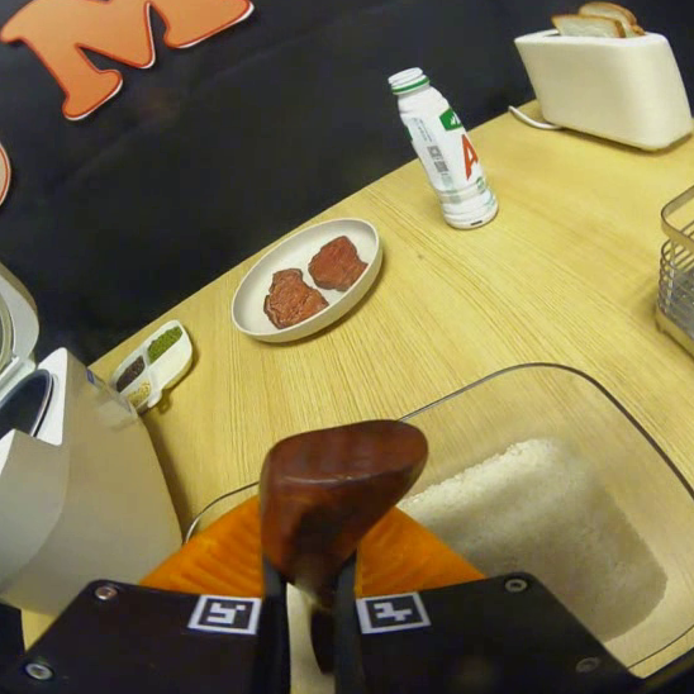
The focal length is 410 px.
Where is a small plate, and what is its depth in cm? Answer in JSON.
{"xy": [298, 247], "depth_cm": 56.9}
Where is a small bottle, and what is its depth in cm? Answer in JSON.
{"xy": [445, 150], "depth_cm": 35.0}
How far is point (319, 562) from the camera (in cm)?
8.0
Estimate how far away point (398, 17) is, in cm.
52.2
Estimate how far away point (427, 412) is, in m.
0.29
